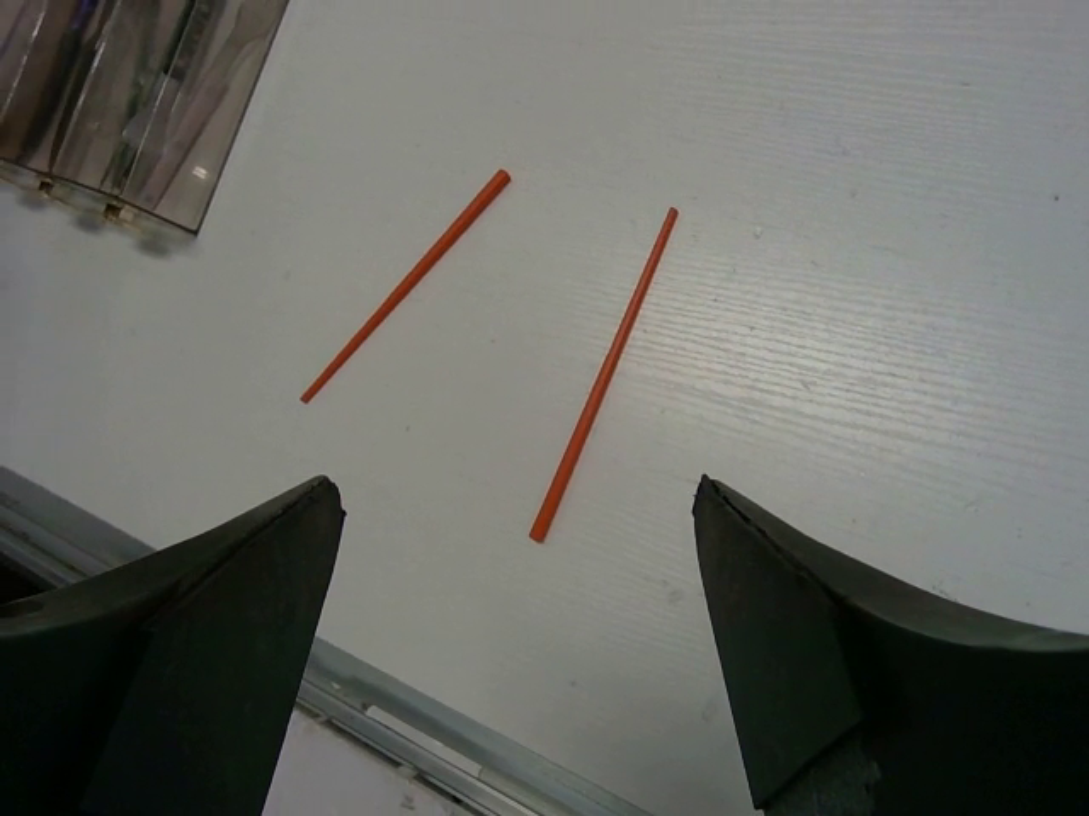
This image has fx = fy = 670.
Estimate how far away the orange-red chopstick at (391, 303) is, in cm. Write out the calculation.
Real span ≈ 18.7 cm
Edge pixels: (303, 402), (506, 174)
Apparent span = √((506 - 303)² + (402 - 174)²) = 305 px
Distance from the camera = focal length × real span / apparent span = 670 × 18.7 / 305 = 41.1 cm
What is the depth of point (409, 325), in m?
0.399
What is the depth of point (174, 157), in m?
0.497
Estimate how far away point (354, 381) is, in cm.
40.8
